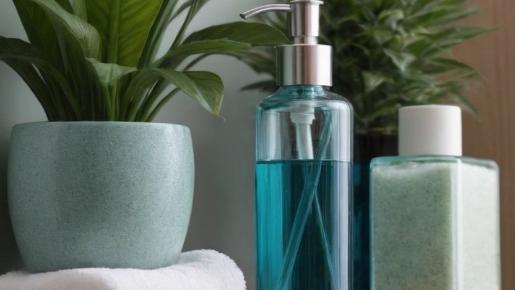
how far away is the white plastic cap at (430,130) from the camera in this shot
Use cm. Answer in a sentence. The distance from the camera to the white plastic cap at (430,130) is 92.4 centimetres.
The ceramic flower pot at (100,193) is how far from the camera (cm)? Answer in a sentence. The image puts the ceramic flower pot at (100,193) at a depth of 81.4 centimetres.
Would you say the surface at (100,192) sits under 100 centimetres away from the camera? Yes
